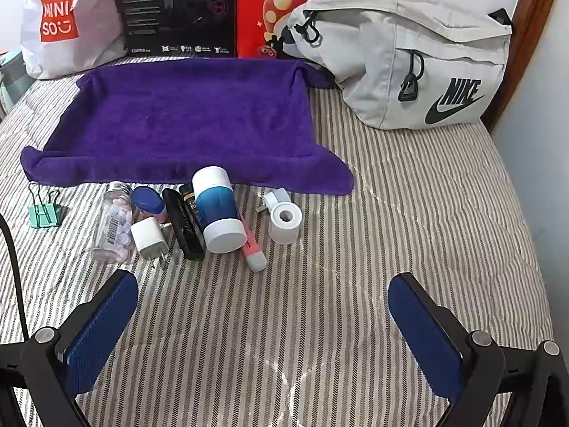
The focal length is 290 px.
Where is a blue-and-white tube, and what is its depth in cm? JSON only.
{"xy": [217, 209], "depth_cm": 24.7}
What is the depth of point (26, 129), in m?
0.367
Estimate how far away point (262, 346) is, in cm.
21.6
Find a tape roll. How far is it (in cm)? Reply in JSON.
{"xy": [285, 219], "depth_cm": 27.2}
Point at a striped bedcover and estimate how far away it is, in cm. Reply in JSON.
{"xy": [401, 246], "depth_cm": 27.9}
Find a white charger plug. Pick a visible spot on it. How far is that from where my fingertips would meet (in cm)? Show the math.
Where the fingertips would meet: at (266, 269), depth ≈ 12.9 cm
White charger plug: at (148, 239), depth ≈ 24.6 cm
Ahead = object depth − fingertip depth = 24.6 − 12.9 = 11.7 cm
Right of the fingertips ≈ -10.4 cm
Down from the fingertips ≈ 0.9 cm
Distance = √(ahead² + right² + down²) = √(11.7² + (-10.4)² + 0.9²) = 15.7 cm
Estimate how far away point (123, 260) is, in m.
0.251
